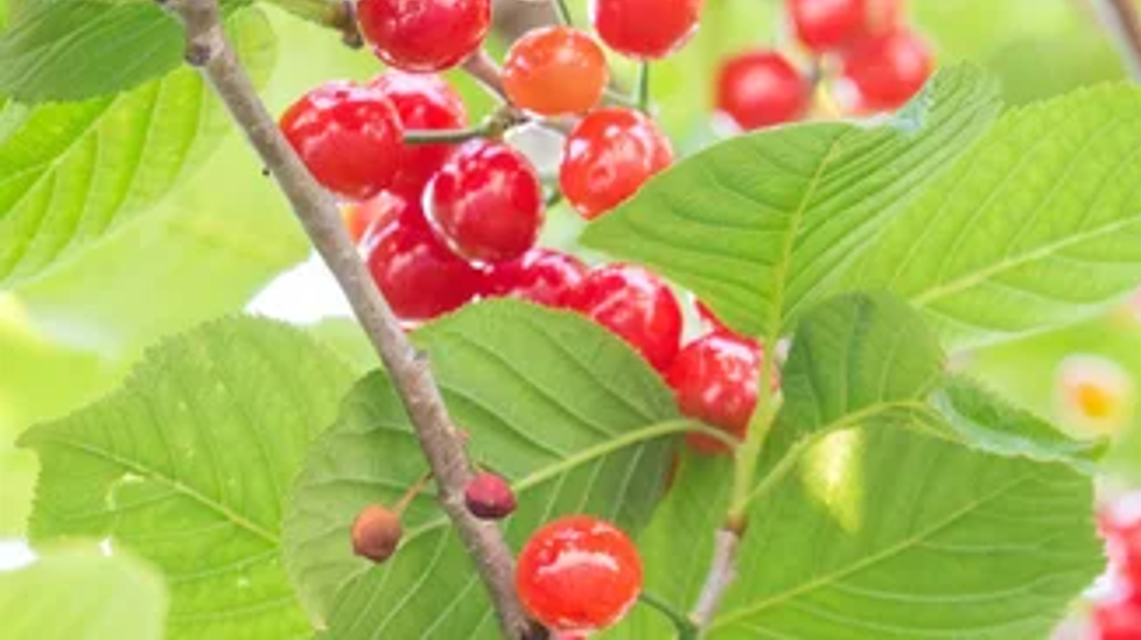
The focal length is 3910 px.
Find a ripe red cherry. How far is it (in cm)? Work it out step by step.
Pixel: (425, 8)
Opposite edges: (358, 5), (491, 12)
Apparent span = √((491 - 358)² + (12 - 5)²) = 133 px
Real span ≈ 1.3 cm
Distance = focal length · real span / apparent span = 3910 · 1.3 / 133 = 38.2 cm
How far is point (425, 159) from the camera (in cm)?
40.2
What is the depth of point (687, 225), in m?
0.37
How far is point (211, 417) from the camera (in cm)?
38.5
